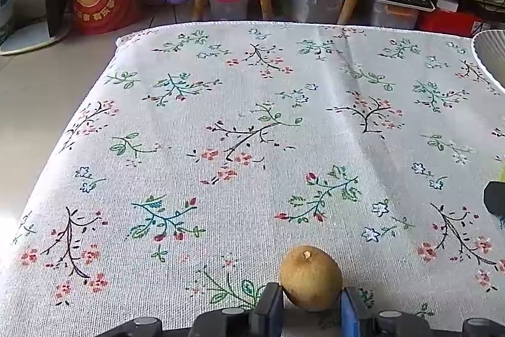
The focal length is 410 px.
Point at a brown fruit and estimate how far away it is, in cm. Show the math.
Position in the image: (310, 277)
Edge pixels: (298, 307), (322, 250)
Apparent size = √((322 - 298)² + (307 - 250)²) = 62 px
Real size ≈ 2.4 cm
Depth = focal length × real size / apparent size = 410 × 2.4 / 62 = 15.9 cm
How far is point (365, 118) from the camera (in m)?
0.260
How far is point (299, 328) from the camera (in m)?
0.158
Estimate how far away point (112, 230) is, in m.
0.182
